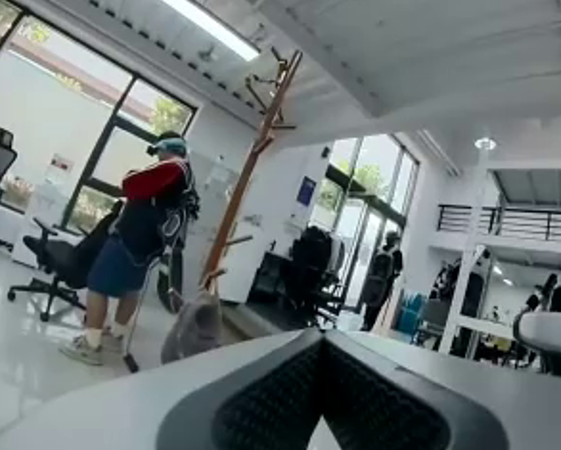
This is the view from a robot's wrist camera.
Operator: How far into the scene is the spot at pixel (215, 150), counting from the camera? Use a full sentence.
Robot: In camera coordinates, the spot at pixel (215, 150) has a depth of 3.94 m.
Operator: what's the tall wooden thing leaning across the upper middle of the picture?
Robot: it looks like a wooden coat rack with pegs sticking out.
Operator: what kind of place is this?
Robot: a bright indoor workspace
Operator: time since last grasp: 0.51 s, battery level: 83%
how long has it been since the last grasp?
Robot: it's been 0.51 s since the last grasp.
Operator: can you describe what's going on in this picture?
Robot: it's a tilted view of a bright, white-walled room with big windows, office chairs and a wooden coat rack. a person in shorts and a headset stands on the left, and another person in dark clothes is further back near the glass doors. a pale surface with a dark, textured gripper fills the bottom of the view.
